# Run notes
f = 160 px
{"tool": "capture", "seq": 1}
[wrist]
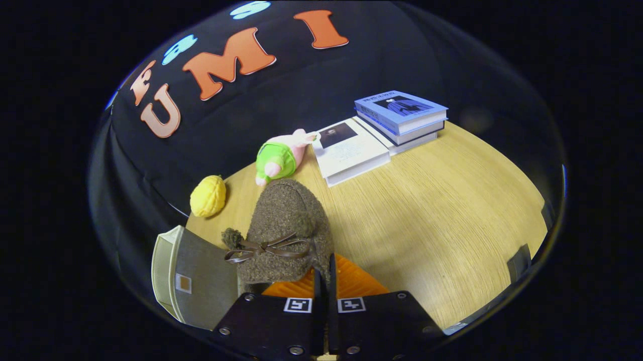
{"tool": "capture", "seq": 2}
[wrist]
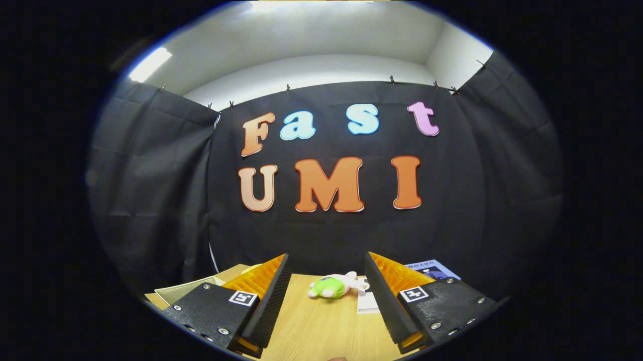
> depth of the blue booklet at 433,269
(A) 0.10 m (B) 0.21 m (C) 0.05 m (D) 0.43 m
(D)
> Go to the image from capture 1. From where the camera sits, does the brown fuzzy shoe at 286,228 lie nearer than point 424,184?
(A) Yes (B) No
(A)
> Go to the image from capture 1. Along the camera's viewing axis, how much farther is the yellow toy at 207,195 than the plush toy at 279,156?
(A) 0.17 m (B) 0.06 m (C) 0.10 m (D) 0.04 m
(B)
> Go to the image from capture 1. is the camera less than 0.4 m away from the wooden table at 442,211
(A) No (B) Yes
(B)
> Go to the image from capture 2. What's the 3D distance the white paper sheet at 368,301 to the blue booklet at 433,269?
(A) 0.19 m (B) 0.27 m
(B)
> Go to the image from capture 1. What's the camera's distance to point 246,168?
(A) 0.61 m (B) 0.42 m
(A)
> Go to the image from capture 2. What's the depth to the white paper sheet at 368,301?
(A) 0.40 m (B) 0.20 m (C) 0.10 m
(A)
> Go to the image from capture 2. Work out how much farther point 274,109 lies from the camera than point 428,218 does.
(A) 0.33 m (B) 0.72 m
(A)
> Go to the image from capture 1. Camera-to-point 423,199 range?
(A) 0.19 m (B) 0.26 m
(B)
